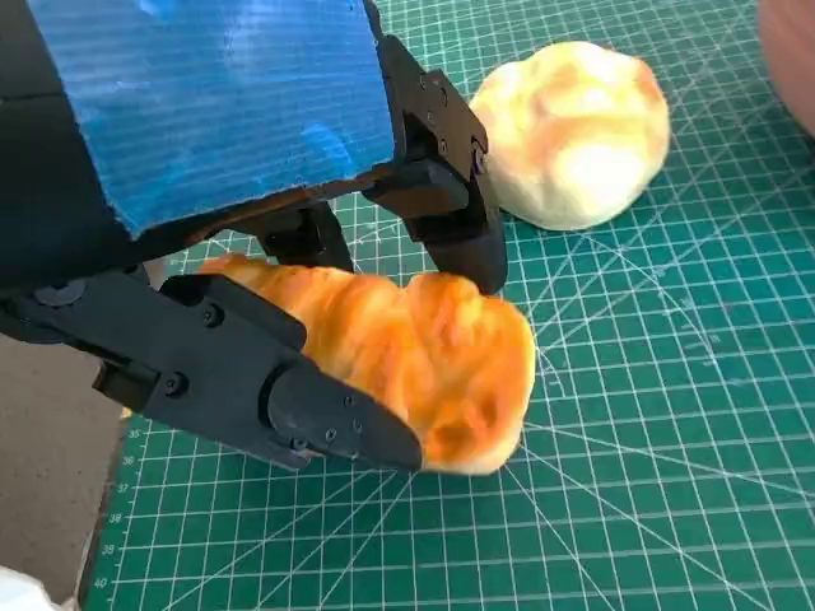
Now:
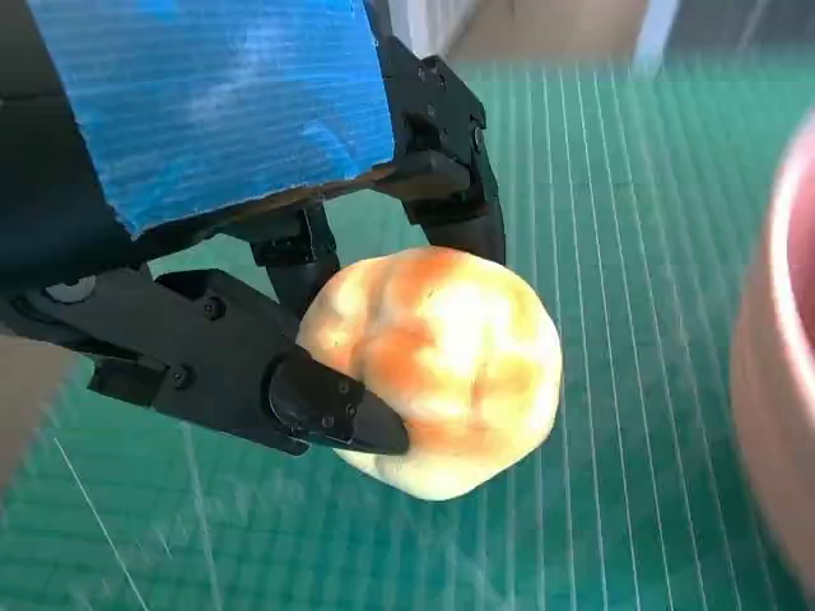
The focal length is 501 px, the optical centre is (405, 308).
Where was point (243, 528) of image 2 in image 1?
[373, 244]
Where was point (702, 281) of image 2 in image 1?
[710, 20]
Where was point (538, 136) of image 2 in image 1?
out of view
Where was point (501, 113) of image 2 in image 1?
out of view
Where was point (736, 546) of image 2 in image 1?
[778, 176]
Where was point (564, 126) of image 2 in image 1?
out of view
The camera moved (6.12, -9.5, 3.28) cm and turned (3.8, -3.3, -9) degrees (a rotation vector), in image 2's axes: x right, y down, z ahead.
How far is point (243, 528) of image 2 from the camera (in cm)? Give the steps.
Same point in image 1: (373, 244)
Lens distortion: small
With the camera's turn undone = (373, 244) rotated by (-3.8, 3.3, 9) degrees = (410, 276)
Shift in y = 276 − 528 = -252 px
Pixels from centre = 276 − 308 = -32 px
Depth = (focal length × move down − pixels from centre × move ahead) / shift = (501 × (-9.5) − (-32) × 3.28) / (-252) = (-4759.5 − (-104.96)) / (-252) = -4654.54 / (-252) = 18.5 cm
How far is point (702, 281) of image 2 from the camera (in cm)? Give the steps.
Same point in image 1: (710, 20)
Lens distortion: small
With the camera's turn undone = (710, 20) rotated by (-3.8, 3.3, 9) degrees = (780, 105)
Shift in y = 105 − 281 = -176 px
Pixels from centre = 105 − 308 = -203 px
Depth = (focal length × move down − pixels from centre × move ahead) / shift = (501 × (-9.5) − (-203) × 3.28) / (-176) = (-4759.5 − (-665.84)) / (-176) = -4093.66 / (-176) = 23.3 cm
